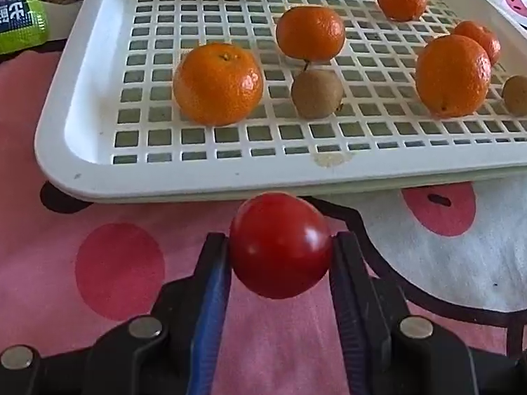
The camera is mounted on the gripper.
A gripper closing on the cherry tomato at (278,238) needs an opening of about 2.7 centimetres.
